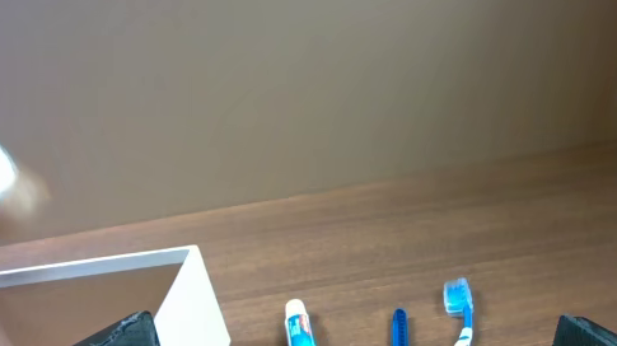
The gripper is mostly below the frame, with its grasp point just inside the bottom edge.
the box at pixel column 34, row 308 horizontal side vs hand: left
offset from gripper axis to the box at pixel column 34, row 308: left by 26.8 centimetres, down by 15.8 centimetres
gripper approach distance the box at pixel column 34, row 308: 18.3 centimetres
